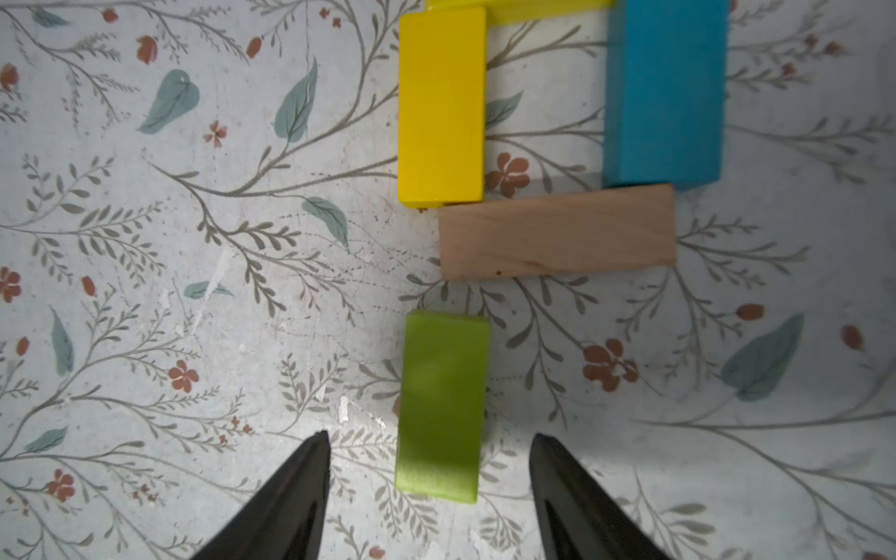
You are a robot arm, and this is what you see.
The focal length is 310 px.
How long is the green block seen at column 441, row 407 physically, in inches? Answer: 2.4 in
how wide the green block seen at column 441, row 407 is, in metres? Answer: 0.030 m
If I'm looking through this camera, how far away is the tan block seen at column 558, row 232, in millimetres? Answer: 103 mm
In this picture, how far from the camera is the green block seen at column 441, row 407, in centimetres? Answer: 11.0 cm
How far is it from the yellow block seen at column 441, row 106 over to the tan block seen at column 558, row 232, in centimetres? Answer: 5.6 cm
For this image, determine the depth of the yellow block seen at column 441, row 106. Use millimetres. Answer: 107 mm
